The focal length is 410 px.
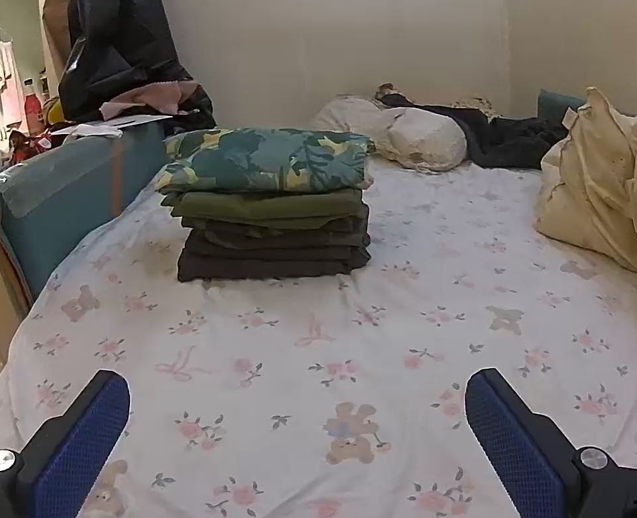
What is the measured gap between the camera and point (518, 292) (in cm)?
54.2

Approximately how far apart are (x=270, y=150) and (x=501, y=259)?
0.410 meters

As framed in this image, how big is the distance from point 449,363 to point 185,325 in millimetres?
328

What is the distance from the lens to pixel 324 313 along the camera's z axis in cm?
52.4

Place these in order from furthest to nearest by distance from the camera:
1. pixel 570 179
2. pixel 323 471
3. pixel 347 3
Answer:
pixel 347 3, pixel 570 179, pixel 323 471

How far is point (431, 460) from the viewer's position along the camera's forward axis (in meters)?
0.314

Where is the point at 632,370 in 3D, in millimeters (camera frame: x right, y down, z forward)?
(374, 131, 366)

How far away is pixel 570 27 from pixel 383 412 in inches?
59.10

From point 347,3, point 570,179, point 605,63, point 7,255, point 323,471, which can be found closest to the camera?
point 323,471

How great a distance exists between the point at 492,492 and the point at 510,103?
1796mm

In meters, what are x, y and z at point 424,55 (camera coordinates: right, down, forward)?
(0.455, -0.855, 1.534)

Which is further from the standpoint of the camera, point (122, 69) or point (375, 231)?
point (122, 69)

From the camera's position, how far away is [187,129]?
4.426 ft

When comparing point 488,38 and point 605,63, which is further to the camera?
point 488,38

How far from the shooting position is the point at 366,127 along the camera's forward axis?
128.9 cm

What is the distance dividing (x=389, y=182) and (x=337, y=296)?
559 mm

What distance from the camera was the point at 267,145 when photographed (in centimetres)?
58.8

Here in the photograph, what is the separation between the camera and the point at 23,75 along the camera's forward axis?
2.252 m

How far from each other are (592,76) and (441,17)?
69.7 centimetres

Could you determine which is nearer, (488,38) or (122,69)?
(122,69)

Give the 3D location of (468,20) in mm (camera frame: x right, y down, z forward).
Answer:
(660, -1024, 1468)

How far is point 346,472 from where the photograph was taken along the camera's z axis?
31.0cm

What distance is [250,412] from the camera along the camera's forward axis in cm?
37.5
